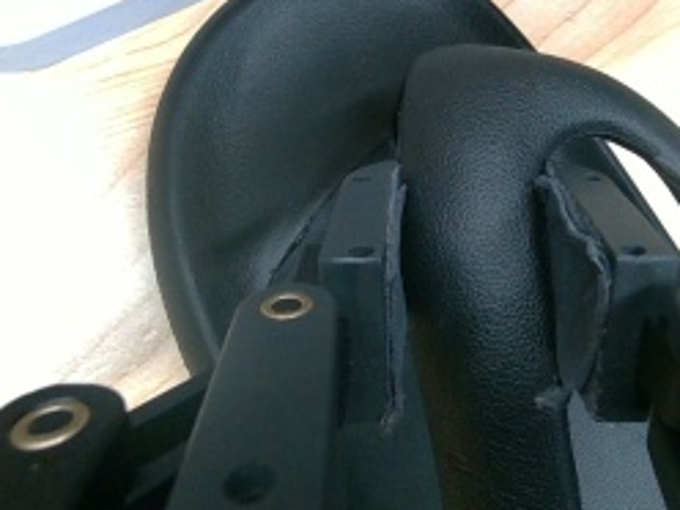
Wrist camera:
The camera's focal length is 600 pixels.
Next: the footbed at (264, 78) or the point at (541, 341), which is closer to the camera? the point at (541, 341)
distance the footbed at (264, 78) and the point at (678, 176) 4 in
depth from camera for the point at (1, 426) 3 in
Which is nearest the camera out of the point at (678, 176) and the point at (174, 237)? the point at (678, 176)
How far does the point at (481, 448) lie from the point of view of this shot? 4 in
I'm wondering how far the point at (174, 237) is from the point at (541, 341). 3 in
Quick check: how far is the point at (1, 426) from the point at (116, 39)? 5 in
